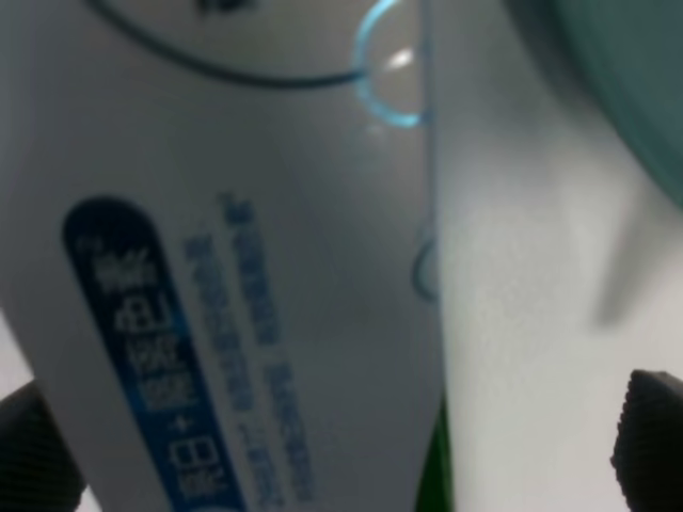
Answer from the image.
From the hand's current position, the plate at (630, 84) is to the right.
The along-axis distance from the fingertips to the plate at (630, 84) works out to 1.7 cm.
